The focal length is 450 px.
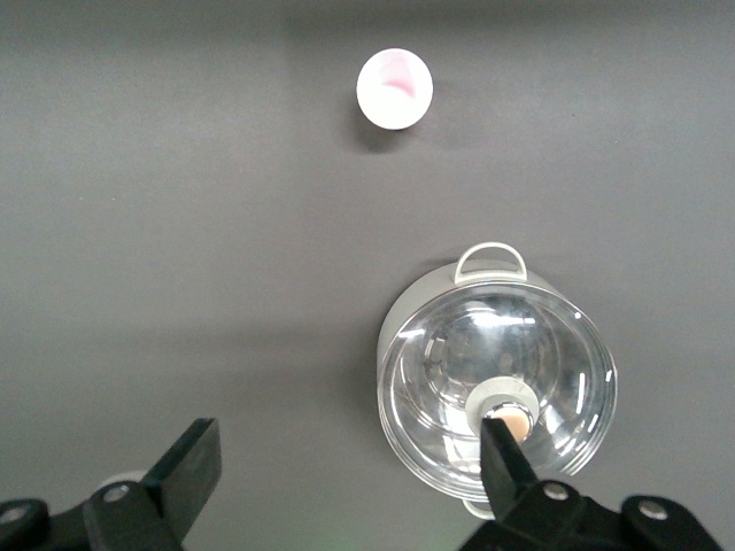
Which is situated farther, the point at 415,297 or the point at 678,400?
the point at 678,400

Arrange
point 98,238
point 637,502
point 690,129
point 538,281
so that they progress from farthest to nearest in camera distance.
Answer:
point 98,238
point 690,129
point 538,281
point 637,502

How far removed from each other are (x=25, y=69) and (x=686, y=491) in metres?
1.017

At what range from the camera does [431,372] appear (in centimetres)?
55.2

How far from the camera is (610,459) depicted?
600 mm

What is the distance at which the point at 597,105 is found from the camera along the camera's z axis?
517 mm

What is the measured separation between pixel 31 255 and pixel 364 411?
0.489 metres

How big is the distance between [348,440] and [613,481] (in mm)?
369

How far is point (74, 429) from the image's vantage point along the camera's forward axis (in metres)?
0.627

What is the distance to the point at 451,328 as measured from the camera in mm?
550

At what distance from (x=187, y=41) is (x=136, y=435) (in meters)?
0.528

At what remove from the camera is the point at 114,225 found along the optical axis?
57.0 centimetres

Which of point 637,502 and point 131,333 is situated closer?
point 637,502

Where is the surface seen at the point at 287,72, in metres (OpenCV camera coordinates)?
(-0.100, -0.243, 0.527)

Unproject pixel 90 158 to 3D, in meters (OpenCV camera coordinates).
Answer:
(-0.355, -0.149, 0.556)

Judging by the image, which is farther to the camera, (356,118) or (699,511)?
(699,511)

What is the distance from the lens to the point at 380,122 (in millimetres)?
461

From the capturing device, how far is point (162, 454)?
62.7 centimetres

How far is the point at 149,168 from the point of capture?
1.819 feet

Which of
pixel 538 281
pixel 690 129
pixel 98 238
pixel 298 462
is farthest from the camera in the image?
pixel 298 462

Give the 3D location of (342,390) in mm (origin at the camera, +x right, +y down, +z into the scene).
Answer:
(-38, 153, 598)

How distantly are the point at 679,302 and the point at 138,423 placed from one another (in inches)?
29.14

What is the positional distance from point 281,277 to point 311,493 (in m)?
0.314
